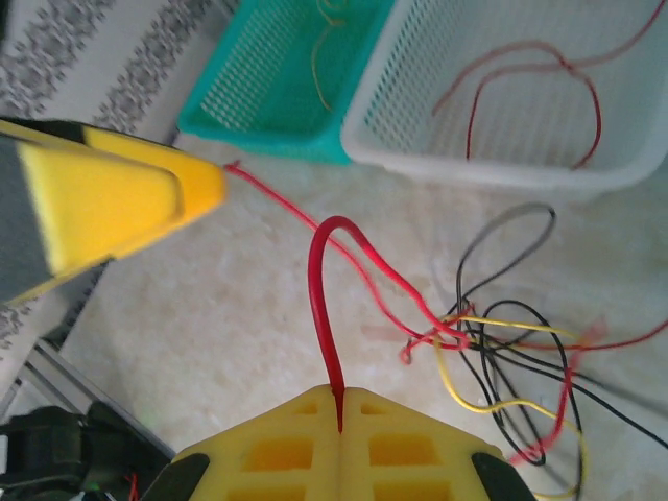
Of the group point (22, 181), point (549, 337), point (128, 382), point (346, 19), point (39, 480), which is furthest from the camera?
point (346, 19)

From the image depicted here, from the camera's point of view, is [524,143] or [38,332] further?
[38,332]

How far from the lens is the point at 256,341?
49.1cm

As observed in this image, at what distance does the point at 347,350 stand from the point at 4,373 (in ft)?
1.994

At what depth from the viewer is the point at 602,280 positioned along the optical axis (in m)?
0.352

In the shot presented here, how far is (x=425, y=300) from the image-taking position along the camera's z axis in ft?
1.368

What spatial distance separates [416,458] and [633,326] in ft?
1.143

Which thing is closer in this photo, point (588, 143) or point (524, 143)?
point (588, 143)

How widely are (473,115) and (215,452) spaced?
0.444 meters

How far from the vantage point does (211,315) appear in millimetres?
540

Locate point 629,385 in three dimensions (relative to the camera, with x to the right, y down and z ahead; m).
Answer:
(0.231, 0.102, 0.317)

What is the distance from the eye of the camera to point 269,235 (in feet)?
1.791

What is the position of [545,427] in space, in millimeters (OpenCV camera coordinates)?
(172, 141, 332)

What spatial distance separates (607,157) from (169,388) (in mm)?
554

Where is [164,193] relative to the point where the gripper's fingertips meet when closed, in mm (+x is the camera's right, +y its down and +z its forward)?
(-51, -54, 28)

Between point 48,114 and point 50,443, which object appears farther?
point 48,114

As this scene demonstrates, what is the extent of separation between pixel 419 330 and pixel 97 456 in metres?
0.377

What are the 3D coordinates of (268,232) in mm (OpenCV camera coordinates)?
(-87, -30, 549)

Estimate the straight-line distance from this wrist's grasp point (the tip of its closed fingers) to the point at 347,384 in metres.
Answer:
0.343

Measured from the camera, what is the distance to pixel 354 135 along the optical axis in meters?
0.405

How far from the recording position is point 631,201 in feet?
1.196

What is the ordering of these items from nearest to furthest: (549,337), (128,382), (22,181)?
(22,181) < (549,337) < (128,382)

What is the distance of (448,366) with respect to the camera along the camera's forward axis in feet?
1.256

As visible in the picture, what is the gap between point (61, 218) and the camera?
10.4 cm

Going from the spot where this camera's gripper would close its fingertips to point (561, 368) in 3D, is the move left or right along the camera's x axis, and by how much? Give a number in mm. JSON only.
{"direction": "right", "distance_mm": 190}

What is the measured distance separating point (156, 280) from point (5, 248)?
545 mm

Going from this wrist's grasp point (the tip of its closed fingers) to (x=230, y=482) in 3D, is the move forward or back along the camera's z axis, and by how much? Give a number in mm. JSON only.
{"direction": "back", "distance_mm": 36}
